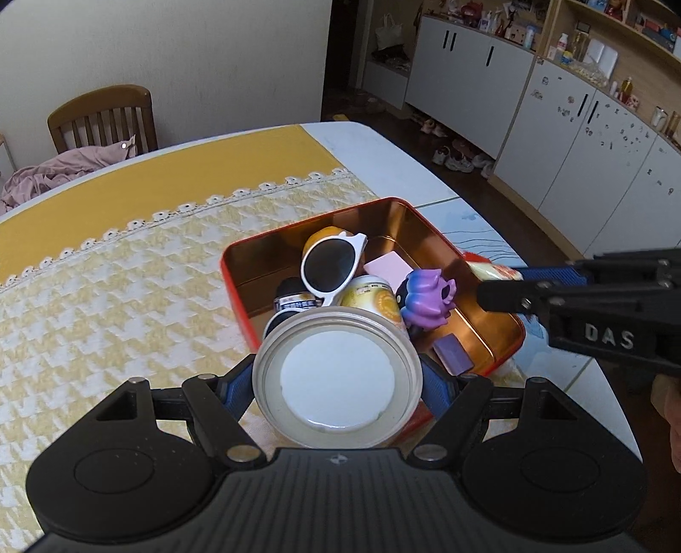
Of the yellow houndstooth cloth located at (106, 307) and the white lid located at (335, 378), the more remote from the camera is the yellow houndstooth cloth.
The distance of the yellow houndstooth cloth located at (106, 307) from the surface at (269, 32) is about 44.1 inches.
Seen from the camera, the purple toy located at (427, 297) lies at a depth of 9.5 inches.
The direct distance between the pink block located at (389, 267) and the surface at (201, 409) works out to 9.8 inches.
